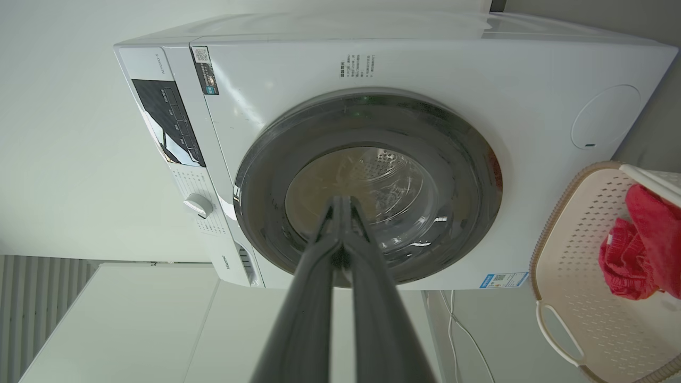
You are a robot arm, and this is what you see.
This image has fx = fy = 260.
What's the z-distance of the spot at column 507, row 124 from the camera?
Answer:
16.5 in
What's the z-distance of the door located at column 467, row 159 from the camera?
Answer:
16.5 in
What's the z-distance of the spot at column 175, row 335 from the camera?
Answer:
43.9 in
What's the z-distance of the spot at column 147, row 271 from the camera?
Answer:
55.8 in
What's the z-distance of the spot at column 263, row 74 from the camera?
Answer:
14.8 in
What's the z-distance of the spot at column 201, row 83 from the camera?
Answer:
15.2 in
